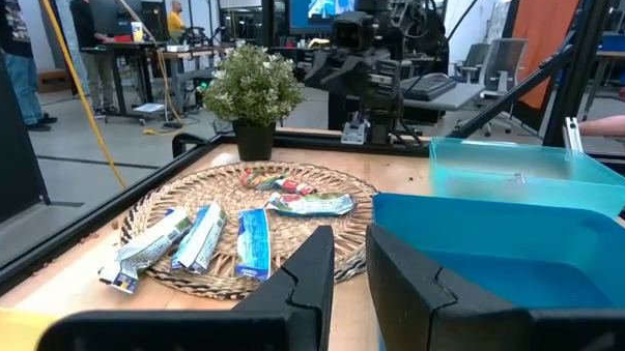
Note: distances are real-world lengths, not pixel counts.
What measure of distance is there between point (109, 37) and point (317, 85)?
13.293 ft

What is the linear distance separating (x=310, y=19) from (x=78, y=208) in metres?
2.058

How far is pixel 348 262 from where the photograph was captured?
377mm

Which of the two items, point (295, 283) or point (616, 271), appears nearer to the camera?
point (295, 283)

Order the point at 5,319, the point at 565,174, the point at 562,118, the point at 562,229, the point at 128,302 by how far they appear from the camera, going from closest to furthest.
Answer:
the point at 5,319, the point at 128,302, the point at 562,229, the point at 565,174, the point at 562,118

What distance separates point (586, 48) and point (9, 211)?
9.360 feet

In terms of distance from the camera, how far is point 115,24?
11.984 ft

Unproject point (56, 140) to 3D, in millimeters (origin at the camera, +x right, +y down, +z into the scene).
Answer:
(-2732, -376, 3572)

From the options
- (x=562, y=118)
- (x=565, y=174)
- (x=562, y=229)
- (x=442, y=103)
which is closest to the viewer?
(x=562, y=229)

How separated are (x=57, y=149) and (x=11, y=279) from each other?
3.715m

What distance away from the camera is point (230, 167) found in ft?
2.090

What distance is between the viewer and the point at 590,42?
60.1 centimetres

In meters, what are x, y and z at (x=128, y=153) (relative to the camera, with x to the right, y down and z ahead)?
(-1.731, -0.204, 3.148)

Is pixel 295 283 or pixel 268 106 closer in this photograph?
pixel 295 283

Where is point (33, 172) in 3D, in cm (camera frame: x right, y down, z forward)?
(-185.3, -2.1, 222.5)

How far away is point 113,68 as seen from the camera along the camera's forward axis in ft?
12.047

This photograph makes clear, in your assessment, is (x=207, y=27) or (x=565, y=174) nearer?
(x=565, y=174)

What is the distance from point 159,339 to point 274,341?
1.3cm

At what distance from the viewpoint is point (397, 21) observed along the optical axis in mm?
576

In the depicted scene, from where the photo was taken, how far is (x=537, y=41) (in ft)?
11.229

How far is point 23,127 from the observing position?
213.8 centimetres

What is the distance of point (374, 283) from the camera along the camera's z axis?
94mm

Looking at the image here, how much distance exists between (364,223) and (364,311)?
156 millimetres
